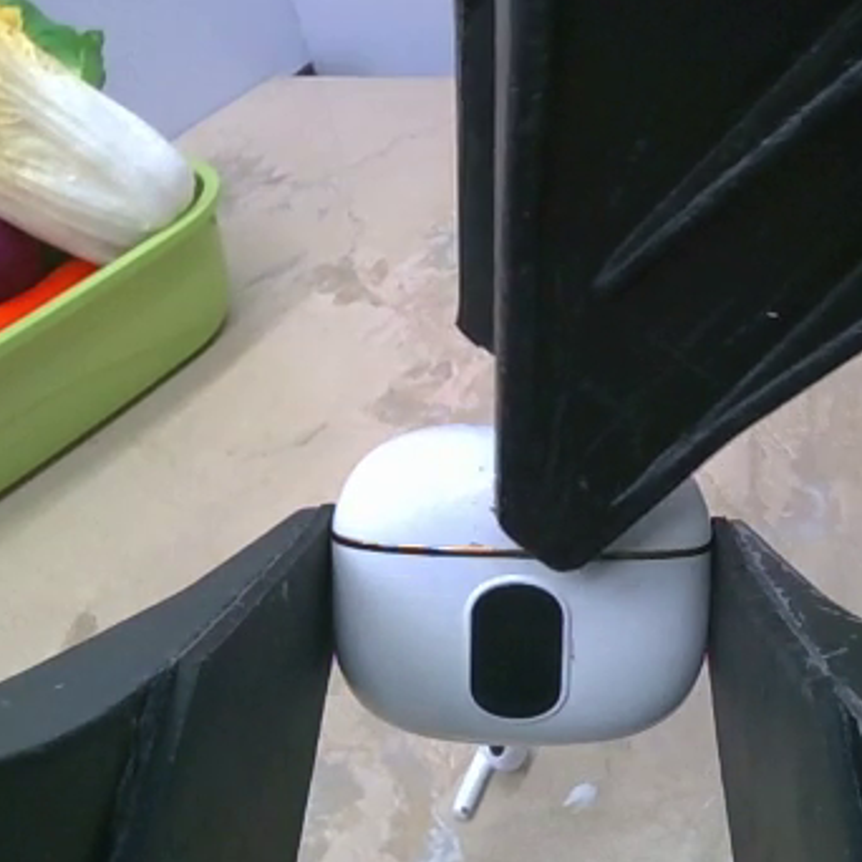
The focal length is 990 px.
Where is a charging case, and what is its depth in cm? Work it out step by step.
Pixel: (522, 623)
Edges: (336, 586), (709, 586)
Size in the image = 709 - 336 = 373 px
Physical size: about 5.0 cm
Depth = focal length * physical size / size in the image = 990 * 5.0 / 373 = 13.3 cm
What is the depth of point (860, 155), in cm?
9.9
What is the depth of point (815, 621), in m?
0.104
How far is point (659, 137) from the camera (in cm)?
9.8
